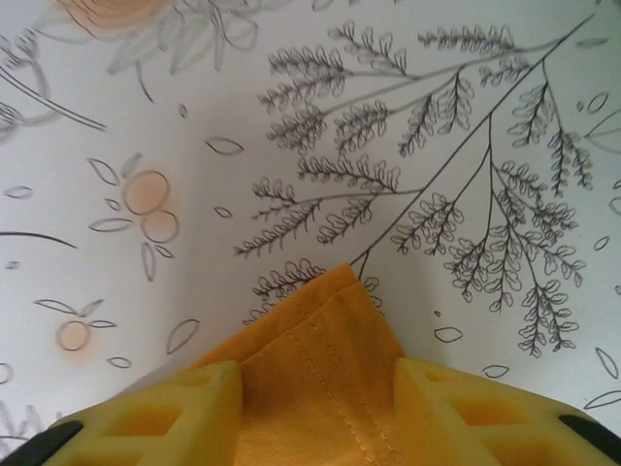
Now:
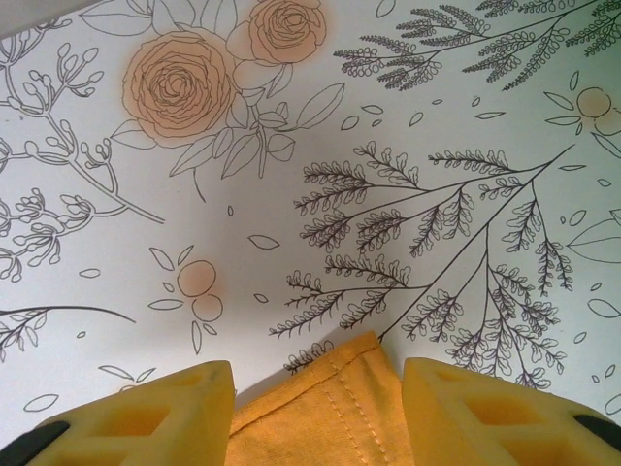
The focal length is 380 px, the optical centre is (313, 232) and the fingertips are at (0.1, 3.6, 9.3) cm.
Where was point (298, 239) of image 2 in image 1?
[265, 140]
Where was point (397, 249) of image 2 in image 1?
[383, 148]
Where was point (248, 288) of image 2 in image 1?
[208, 201]
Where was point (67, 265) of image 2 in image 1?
out of view
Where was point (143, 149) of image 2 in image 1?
[75, 42]
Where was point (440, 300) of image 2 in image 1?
[435, 206]
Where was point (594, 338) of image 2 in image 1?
[617, 243]
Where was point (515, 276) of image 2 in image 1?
[524, 174]
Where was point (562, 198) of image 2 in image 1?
[579, 80]
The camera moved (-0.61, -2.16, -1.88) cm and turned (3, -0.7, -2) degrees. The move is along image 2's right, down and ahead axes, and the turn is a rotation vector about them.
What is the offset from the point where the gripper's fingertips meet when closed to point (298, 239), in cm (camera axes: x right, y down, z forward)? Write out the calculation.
Match in image 1: (265, 140)
Lens distortion: small
Corrected for the turn = (265, 140) rotated by (-3, 0.7, 2) degrees = (273, 159)
Parallax in y = 159 - 239 = -80 px
Pixels from centre = 159 - 232 = -73 px
Depth = (focal length · move down - pixels from centre · move ahead) / parallax = (380 · (-2.16) - (-73) · (-1.88)) / (-80) = (-820.8 - 137.24) / (-80) = -958.04 / (-80) = 12.0 cm
Right of the camera = (x - centre x) · depth / focal length = (298 - 313) · 12.0 / 380 = -0.5 cm
Down from the camera = (y - centre y) · depth / focal length = (239 - 232) · 12.0 / 380 = 0.2 cm
From the fingertips = (right, down, depth) - fingertips = (-0.5, 0.2, 12.0) - (0.1, 3.6, 9.3) = (-0.6, -3.4, 2.7) cm
Would closing now pinch that exact spot? no
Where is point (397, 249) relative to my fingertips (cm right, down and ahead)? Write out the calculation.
Match in image 1: (383, 148)
Lens distortion: small
Corrected for the turn = (383, 148) rotated by (-3, 0.7, 2) degrees = (390, 171)
Parallax in y = 171 - 249 = -78 px
Pixels from centre = 171 - 232 = -61 px
Depth = (focal length · move down - pixels from centre · move ahead) / parallax = (380 · (-2.16) - (-61) · (-1.88)) / (-78) = (-820.8 - 114.68) / (-78) = -935.48 / (-78) = 12.0 cm
Right of the camera = (x - centre x) · depth / focal length = (397 - 313) · 12.0 / 380 = 2.7 cm
Down from the camera = (y - centre y) · depth / focal length = (249 - 232) · 12.0 / 380 = 0.5 cm
From the fingertips = (right, down, depth) - fingertips = (2.7, 0.5, 12.0) - (0.1, 3.6, 9.3) = (2.6, -3.1, 2.7) cm
Would closing now pinch that exact spot? no
